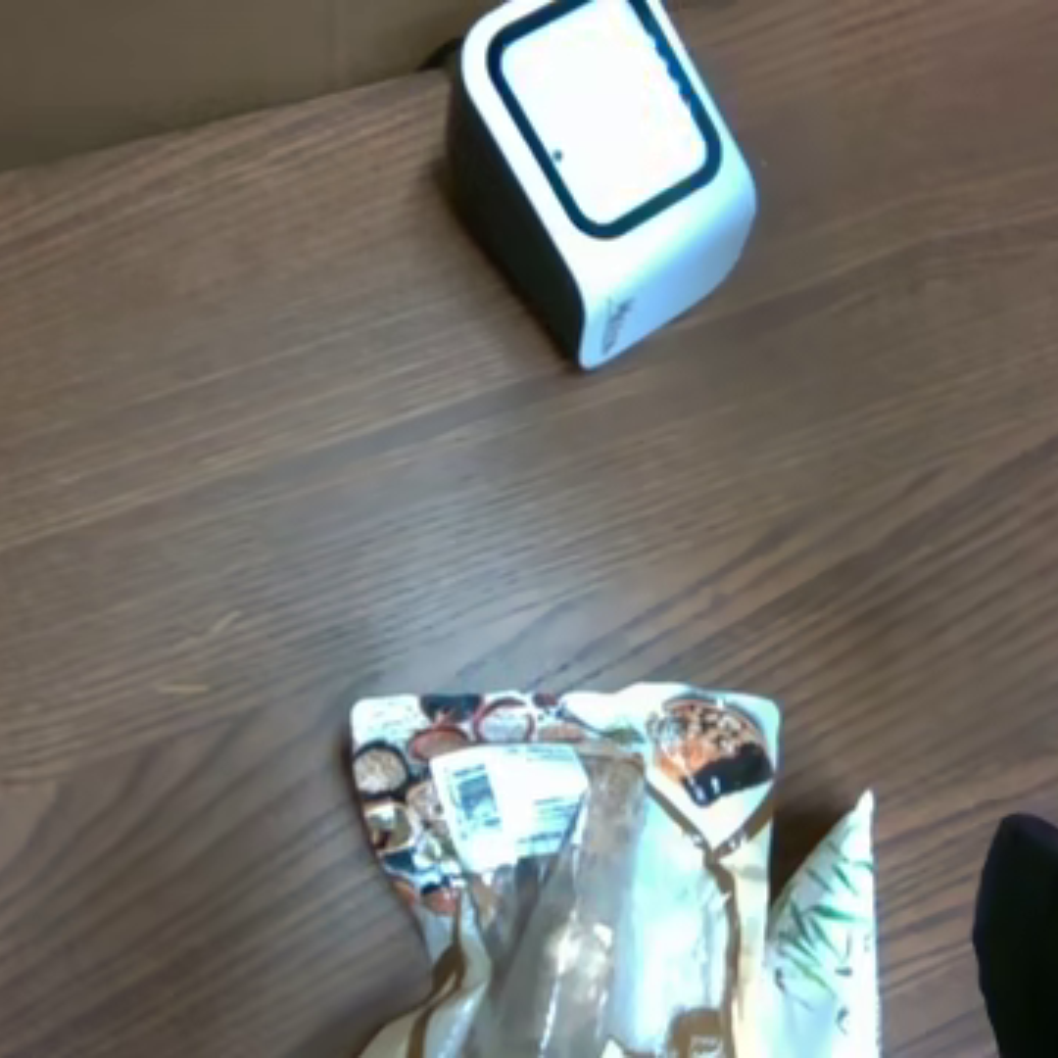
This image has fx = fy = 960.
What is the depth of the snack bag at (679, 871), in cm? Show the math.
Real span ≈ 16.5 cm
Endpoints: (386, 871), (871, 871)
Span in the image = 871 − 386 = 485 px
Distance from the camera = focal length × real span / span in the image = 960 × 16.5 / 485 = 32.7 cm
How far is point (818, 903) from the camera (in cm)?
32.3
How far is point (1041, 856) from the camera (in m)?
0.08
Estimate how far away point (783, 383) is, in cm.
41.4
